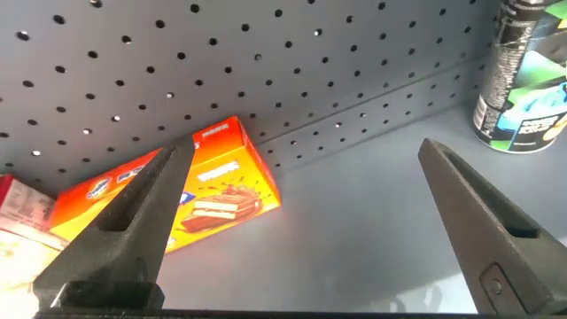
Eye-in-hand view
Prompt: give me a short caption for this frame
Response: Gripper reaching onto a grey shelf with a snack box and a can.

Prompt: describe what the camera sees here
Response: A gripper's two dark jaws are open over a grey shelf, with an orange and yellow snack box on the left and a black can with green and blue graphics at the upper right.

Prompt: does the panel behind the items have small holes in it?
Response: Yes, rows of them.

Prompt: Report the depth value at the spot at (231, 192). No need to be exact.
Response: 26 cm.

